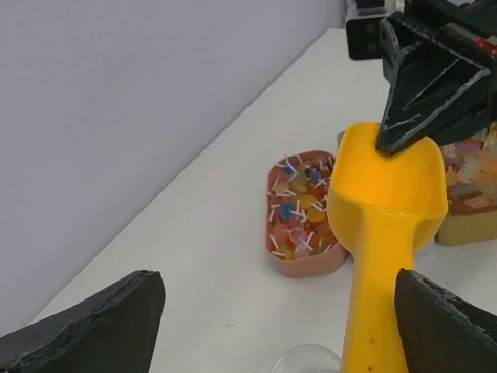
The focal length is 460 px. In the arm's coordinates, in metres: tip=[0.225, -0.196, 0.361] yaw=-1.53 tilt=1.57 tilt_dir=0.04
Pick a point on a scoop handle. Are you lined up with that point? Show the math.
Scoop handle: at (373, 336)
Where the gripper would land, going straight down: below the picture
Error right in the picture ≈ 0.027 m
Error up in the picture ≈ -0.013 m (as if seen from straight overhead; perspective puts the point's pixel above the landing spot)
Picture right, in the arm's axes = (cos(yaw), sin(yaw)) = (cos(-1.53), sin(-1.53)) = (0.041, -0.999)
Picture up, in the arm's axes = (-sin(yaw), cos(yaw)) = (0.999, 0.041)
Move = error right · picture right + error up · picture up = 0.027 · (0.041, -0.999) + (-0.013) · (0.999, 0.041) = (-0.012, -0.028) m
Target = tip + move = (0.225, -0.196) + (-0.012, -0.028) = (0.213, -0.224) m
Length of the move = √((-0.012)² + (-0.028)²) = 0.030 m
Lined up (within 0.02 m)? 0.030 ≥ 0.02, so no
